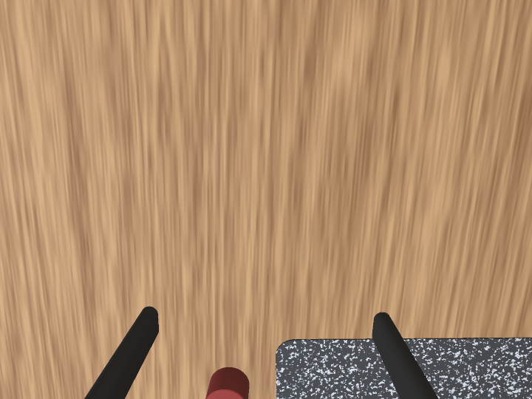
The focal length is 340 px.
[INFO] axial distance tip to the cylinder: 4.2in.
[INFO] gripper lateral delta to the cylinder: Left by 1.1in.
[INFO] pixel (7, 174) left/right of gripper: Left.
[INFO] pixel (515, 183) lateral offset relative to the gripper: Right by 6.2in.
[INFO] gripper-frame offset to pixel (60, 73): Left by 5.1in, up by 3.4in, forward by 5.2in.
[INFO] Tool tip up/down in camera frame to the cylinder: Down.
